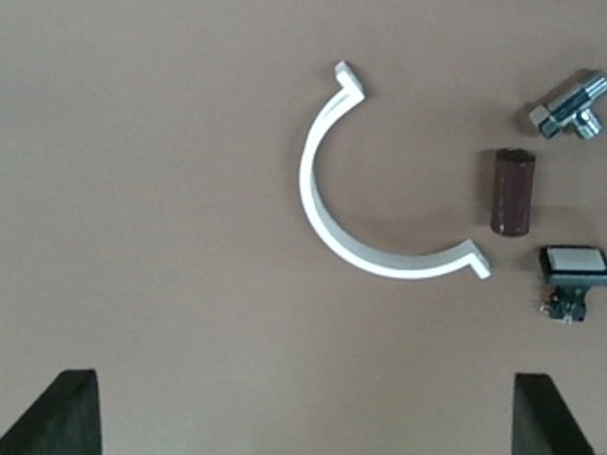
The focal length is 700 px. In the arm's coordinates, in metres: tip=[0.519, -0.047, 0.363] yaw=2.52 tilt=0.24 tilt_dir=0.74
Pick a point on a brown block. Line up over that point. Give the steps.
Brown block: pixel (513, 193)
Where the gripper would land: (360, 72)
Gap right in the image ≈ 0.111 m
Gap up in the image ≈ -0.086 m
Image right, in the arm's axes = (cos(yaw), sin(yaw)) = (cos(2.52), sin(2.52)) = (-0.813, 0.582)
Image up, in the arm's axes = (-sin(yaw), cos(yaw)) = (-0.582, -0.813)
Move = gap right × image right + gap up × image up = 0.111 × (-0.813, 0.582) + (-0.086) × (-0.582, -0.813) = (-0.040, 0.135) m
Target = tip + move = (0.519, -0.047) + (-0.040, 0.135) = (0.479, 0.088) m
Distance to move = √((-0.040)² + 0.135²) = 0.141 m
Lined up before moving (within 0.02 m)? 0.141 ≥ 0.02, so no
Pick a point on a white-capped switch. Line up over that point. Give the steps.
White-capped switch: pixel (577, 271)
Where the gripper would land: (360, 72)
Gap right in the image ≈ 0.162 m
Gap up in the image ≈ -0.149 m
Image right, in the arm's axes = (cos(yaw), sin(yaw)) = (cos(2.52), sin(2.52)) = (-0.813, 0.582)
Image up, in the arm's axes = (-sin(yaw), cos(yaw)) = (-0.582, -0.813)
Move = gap right × image right + gap up × image up = 0.162 × (-0.813, 0.582) + (-0.149) × (-0.582, -0.813) = (-0.045, 0.215) m
Target = tip + move = (0.519, -0.047) + (-0.045, 0.215) = (0.474, 0.168) m
Distance to move = √((-0.045)² + 0.215²) = 0.220 m
Lined up before moving (within 0.02 m)? 0.220 ≥ 0.02, so no
